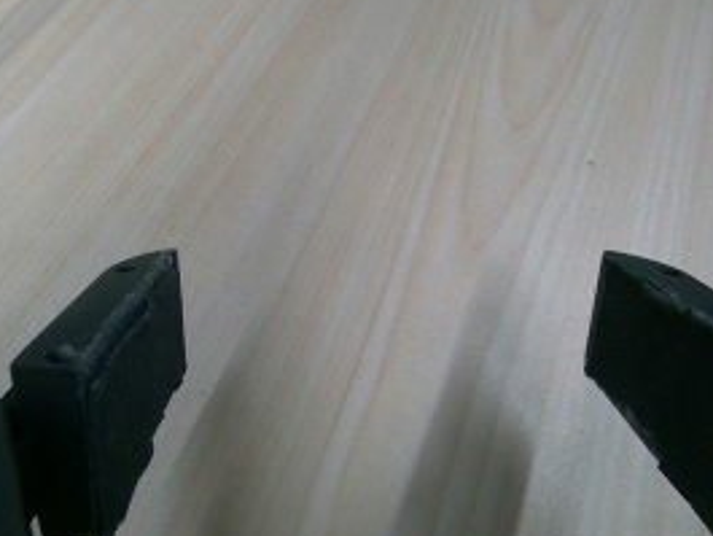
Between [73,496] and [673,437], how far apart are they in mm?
75

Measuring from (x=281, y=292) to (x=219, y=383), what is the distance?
0.078 ft

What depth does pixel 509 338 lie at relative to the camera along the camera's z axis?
0.425 ft

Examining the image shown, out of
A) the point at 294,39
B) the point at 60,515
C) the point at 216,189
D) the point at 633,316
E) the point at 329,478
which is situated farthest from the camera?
the point at 294,39

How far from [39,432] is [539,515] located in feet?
0.301

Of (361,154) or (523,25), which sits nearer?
(361,154)

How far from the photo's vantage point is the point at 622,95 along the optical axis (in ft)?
0.544

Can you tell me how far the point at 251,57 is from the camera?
0.158 meters

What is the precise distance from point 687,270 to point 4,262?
157mm

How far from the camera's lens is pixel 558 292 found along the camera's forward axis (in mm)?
136

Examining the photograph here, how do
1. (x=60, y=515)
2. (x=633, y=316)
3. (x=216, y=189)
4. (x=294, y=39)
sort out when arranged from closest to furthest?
(x=60, y=515)
(x=633, y=316)
(x=216, y=189)
(x=294, y=39)

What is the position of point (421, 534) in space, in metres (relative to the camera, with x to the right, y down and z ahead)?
(0.012, 0.049, 0.110)

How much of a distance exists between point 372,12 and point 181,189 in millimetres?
81

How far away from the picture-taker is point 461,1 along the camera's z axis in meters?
0.177

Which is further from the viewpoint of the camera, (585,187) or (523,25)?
(523,25)

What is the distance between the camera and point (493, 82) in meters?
0.163

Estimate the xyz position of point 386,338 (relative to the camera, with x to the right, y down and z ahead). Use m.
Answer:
(0.006, 0.015, 0.127)

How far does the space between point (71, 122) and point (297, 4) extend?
0.240 feet

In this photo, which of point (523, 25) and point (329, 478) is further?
point (523, 25)

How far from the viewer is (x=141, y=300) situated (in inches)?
2.87

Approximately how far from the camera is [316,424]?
0.384 ft

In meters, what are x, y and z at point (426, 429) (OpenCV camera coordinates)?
(0.014, 0.032, 0.119)

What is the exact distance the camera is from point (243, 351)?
0.401ft
